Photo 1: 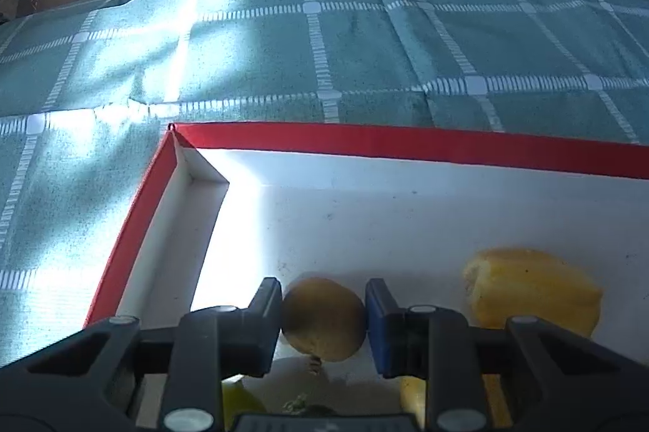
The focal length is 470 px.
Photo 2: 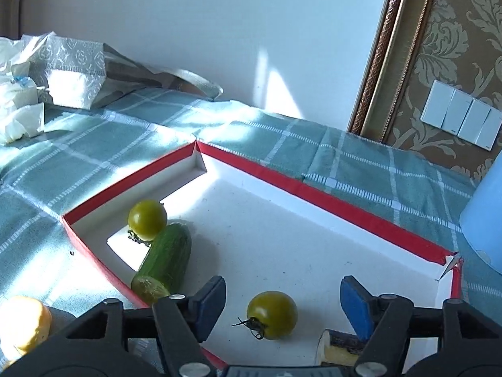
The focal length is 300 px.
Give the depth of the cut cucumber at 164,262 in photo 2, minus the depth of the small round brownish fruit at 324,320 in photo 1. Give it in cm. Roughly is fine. 6
